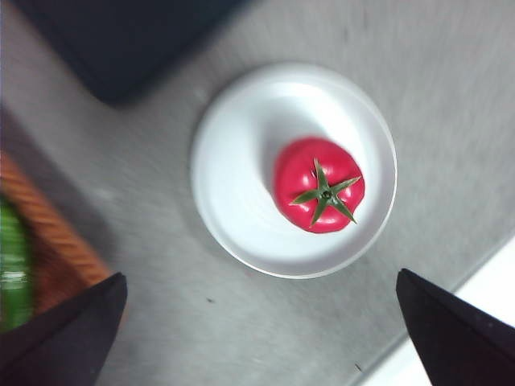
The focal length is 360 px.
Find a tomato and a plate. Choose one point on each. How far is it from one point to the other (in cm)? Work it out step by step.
Tomato: pixel (319, 182), depth ≈ 28.1 cm
Plate: pixel (282, 104), depth ≈ 33.6 cm
Difference in the image plane ≈ 7.9 cm
Depth difference = 33.6 - 28.1 = 5.5 cm
Total distance = √(difference in the image plane² + depth difference²) = √(7.9² + 5.5²) = 9.6 cm
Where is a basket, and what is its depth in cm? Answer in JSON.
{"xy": [83, 268], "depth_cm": 27.2}
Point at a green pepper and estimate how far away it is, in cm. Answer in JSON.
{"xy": [17, 309], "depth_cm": 29.7}
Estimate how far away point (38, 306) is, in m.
0.321
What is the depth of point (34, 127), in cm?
32.4
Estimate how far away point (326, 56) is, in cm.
34.3
